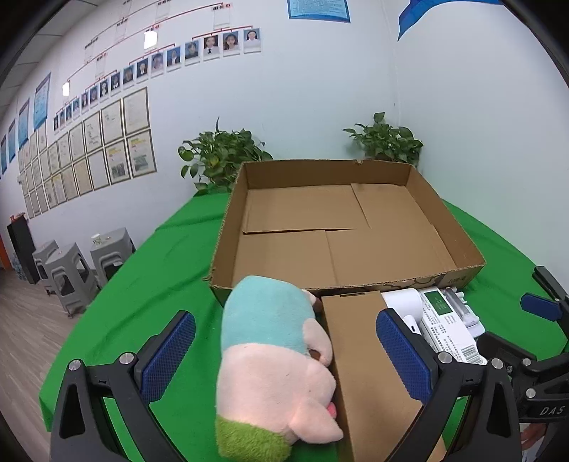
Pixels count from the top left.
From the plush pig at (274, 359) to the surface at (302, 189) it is 49.8cm.
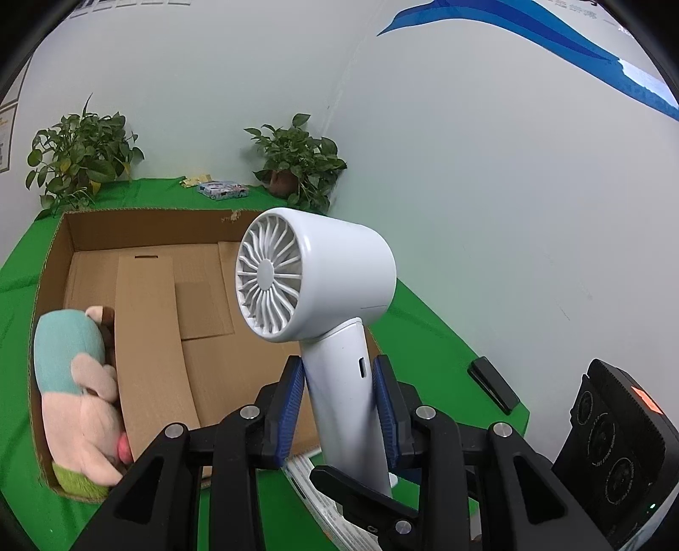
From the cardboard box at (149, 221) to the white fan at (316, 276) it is 38.5cm.
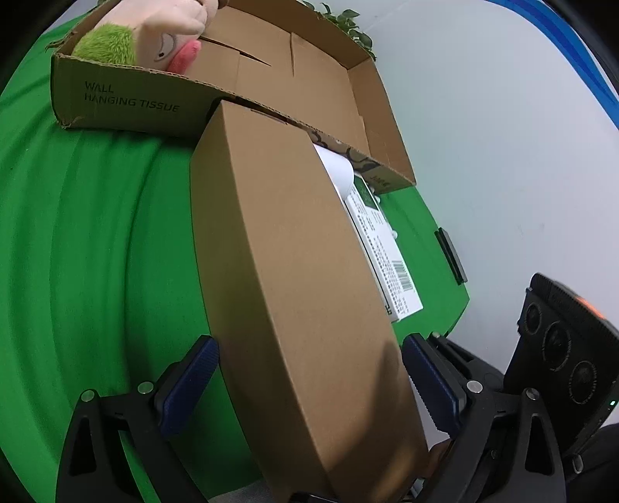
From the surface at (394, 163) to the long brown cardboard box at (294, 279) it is 36.9cm.
